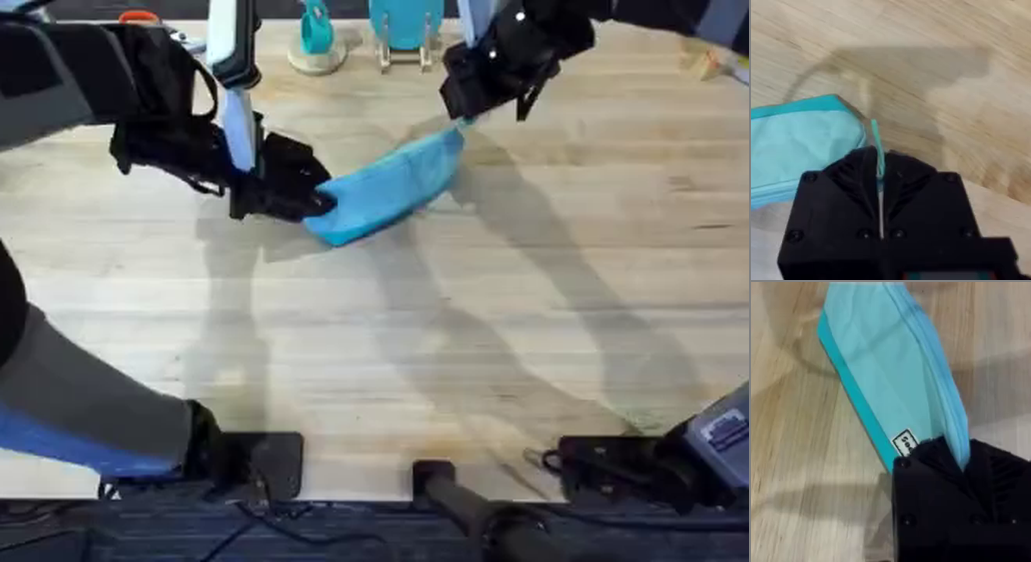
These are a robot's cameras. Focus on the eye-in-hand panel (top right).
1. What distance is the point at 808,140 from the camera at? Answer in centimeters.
Roughly 22.7 cm from the viewpoint.
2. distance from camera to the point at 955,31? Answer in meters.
Roughly 0.295 m from the viewpoint.
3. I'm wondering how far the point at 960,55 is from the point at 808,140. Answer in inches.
About 7.1 in apart.
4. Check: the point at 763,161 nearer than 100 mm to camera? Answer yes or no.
no
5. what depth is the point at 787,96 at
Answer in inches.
11.2 in, roughly.
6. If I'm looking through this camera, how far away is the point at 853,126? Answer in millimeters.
I'd estimate 229 mm.
